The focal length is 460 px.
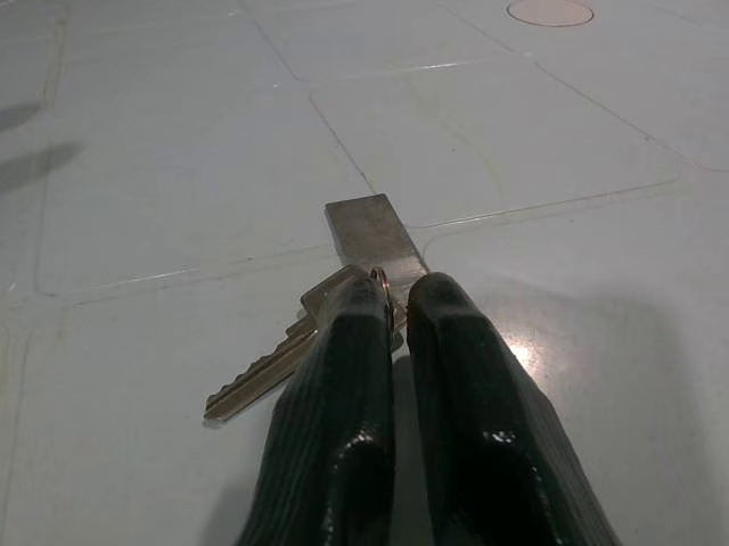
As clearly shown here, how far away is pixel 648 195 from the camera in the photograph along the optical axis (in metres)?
0.149

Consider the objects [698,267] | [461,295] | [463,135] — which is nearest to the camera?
[461,295]

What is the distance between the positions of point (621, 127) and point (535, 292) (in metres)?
0.095

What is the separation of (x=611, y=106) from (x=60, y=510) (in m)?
0.217

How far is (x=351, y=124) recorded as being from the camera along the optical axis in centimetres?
18.3

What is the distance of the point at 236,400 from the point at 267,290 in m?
0.033

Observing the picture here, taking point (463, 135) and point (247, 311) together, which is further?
point (463, 135)

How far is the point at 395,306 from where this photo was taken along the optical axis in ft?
0.414

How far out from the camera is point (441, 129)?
17.9 centimetres

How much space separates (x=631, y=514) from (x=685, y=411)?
28mm

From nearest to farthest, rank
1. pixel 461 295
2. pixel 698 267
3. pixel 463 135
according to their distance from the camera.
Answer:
pixel 461 295 → pixel 698 267 → pixel 463 135

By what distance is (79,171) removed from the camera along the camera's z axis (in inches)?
6.64

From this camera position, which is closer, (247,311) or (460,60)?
(247,311)

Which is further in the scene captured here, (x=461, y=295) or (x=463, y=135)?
(x=463, y=135)

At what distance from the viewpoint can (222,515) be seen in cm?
8.9

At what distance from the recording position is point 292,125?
0.605 feet

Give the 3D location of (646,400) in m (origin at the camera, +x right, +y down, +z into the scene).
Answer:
(0.061, 0.029, 0.101)

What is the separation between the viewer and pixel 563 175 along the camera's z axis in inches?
6.16

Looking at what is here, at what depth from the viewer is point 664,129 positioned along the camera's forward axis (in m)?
0.174

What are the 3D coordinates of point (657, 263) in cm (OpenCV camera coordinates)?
(8.1, -0.1, 12.8)

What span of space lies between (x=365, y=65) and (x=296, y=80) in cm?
3.4

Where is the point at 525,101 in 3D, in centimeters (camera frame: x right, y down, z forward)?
(6.6, -6.8, 19.1)

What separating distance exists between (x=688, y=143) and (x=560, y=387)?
0.393ft
